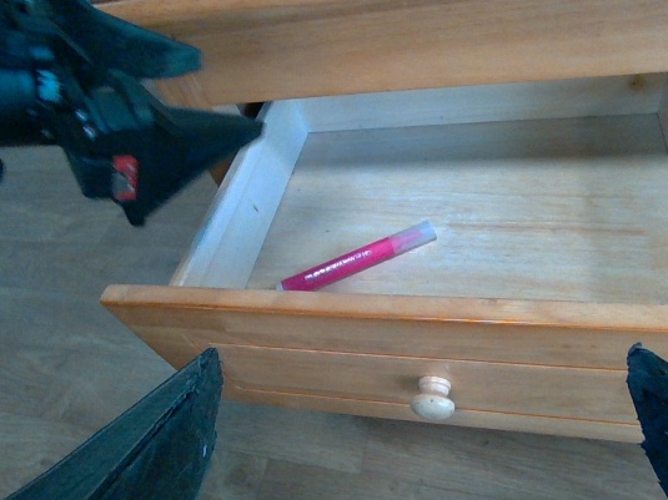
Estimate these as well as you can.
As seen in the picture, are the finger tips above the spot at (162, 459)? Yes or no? Yes
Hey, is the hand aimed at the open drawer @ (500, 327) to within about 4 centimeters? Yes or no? No
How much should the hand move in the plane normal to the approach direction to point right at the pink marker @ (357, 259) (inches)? 0.9 inches to the left, 5.2 inches down
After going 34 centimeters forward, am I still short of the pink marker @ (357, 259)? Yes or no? No
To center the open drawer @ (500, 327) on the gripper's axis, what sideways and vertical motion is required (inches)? 1.9 inches to the right, 2.9 inches down
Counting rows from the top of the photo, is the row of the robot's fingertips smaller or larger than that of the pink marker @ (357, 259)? Larger
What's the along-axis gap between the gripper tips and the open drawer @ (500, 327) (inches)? Roughly 4.1 inches
